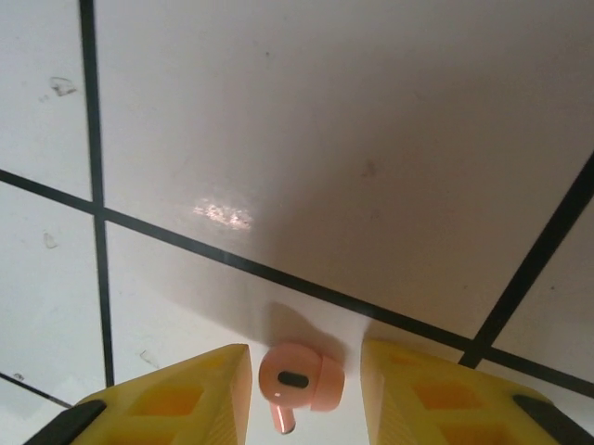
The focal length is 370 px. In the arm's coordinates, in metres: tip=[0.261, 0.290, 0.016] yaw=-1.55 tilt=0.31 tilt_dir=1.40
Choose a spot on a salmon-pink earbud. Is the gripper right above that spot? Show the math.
Salmon-pink earbud: pixel (298, 377)
Spot straight below the gripper: (304, 361)
Gap right in the picture ≈ -0.001 m
Gap up in the picture ≈ -0.002 m
Picture right, in the arm's axes = (cos(yaw), sin(yaw)) = (cos(-1.55), sin(-1.55)) = (0.021, -1.000)
Picture up, in the arm's axes = (-sin(yaw), cos(yaw)) = (1.000, 0.021)
Move = gap right × picture right + gap up × picture up = -0.001 × (0.021, -1.000) + (-0.002) × (1.000, 0.021) = (-0.002, 0.001) m
New position = tip + move = (0.261, 0.290) + (-0.002, 0.001) = (0.259, 0.291) m
Distance to move = √((-0.002)² + 0.001²) = 0.002 m
Lined up (within 0.02 m)? 0.002 < 0.02, so yes
